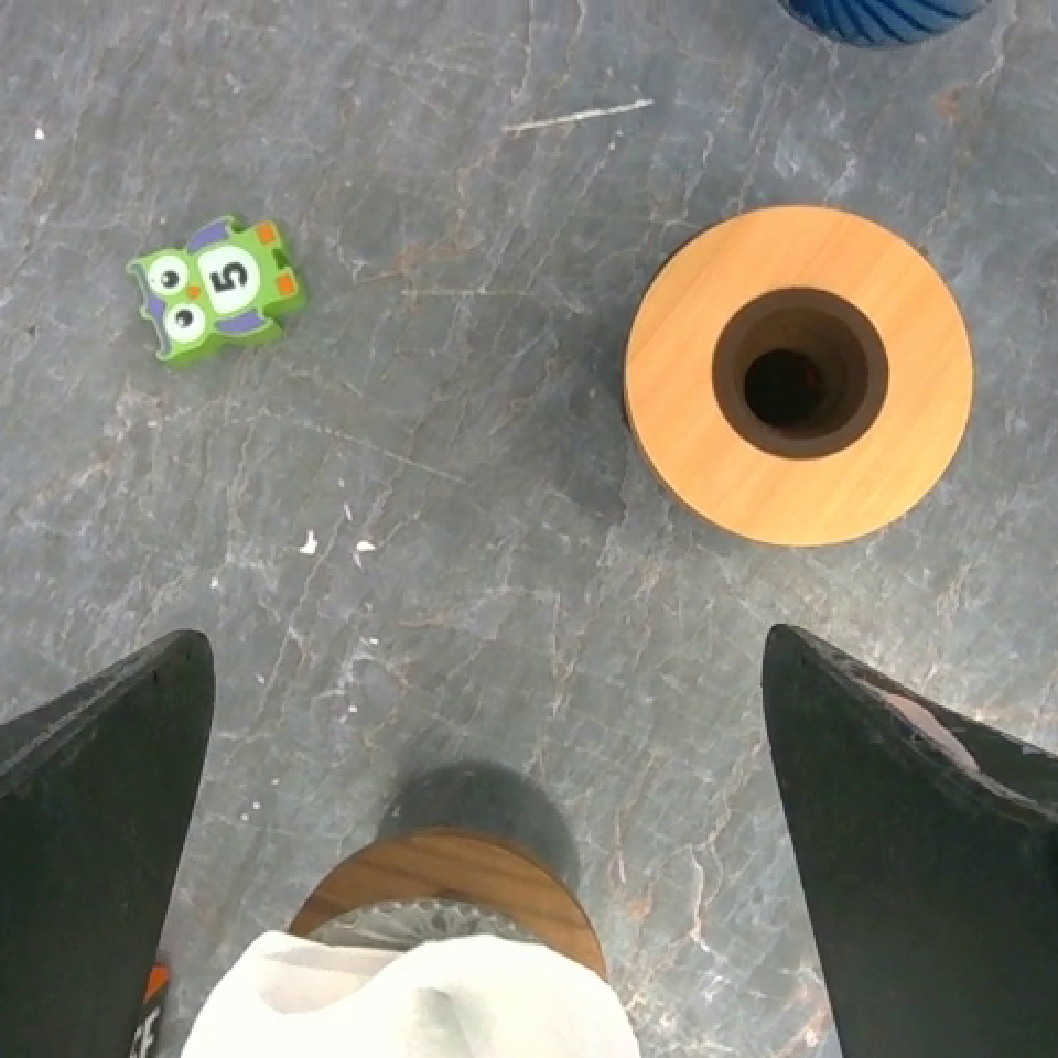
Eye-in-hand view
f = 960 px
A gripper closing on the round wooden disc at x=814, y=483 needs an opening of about 11.9cm.
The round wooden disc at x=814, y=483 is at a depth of 32.8cm.
